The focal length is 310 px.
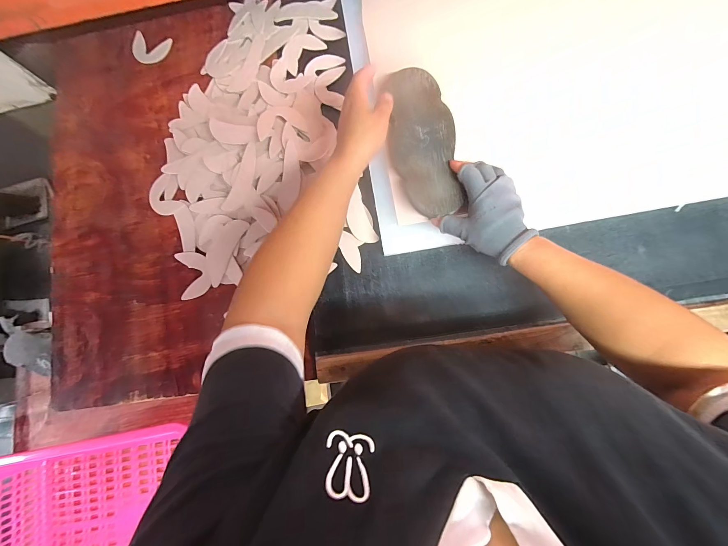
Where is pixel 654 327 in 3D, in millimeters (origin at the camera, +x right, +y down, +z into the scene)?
(251, 47, 270)

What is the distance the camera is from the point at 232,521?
0.499 feet

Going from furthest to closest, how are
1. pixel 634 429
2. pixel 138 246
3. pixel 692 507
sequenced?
1. pixel 138 246
2. pixel 634 429
3. pixel 692 507

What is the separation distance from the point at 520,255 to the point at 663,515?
0.816 feet

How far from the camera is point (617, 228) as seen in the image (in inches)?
16.79

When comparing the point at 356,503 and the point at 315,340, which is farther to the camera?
the point at 315,340

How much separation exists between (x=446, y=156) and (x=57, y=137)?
66.8cm

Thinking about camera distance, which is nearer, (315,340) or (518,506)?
(518,506)

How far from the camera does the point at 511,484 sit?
166 mm

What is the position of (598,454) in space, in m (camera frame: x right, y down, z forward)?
(0.128, 0.099, 0.170)

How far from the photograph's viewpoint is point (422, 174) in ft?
1.340

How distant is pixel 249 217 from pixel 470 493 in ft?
1.395

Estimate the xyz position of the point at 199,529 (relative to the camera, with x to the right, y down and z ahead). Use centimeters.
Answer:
(-7.7, 12.0, 14.6)

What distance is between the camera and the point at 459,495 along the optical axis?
162mm

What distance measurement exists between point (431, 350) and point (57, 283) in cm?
59.6

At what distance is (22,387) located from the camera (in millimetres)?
697

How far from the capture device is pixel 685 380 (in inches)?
10.14

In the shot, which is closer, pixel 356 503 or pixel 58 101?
pixel 356 503

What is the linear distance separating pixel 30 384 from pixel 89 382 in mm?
407

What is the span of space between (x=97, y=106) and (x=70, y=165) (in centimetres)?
11.4

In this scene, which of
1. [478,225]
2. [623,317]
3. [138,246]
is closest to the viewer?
[623,317]

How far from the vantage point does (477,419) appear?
0.199 metres

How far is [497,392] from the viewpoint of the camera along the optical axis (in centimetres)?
21.6
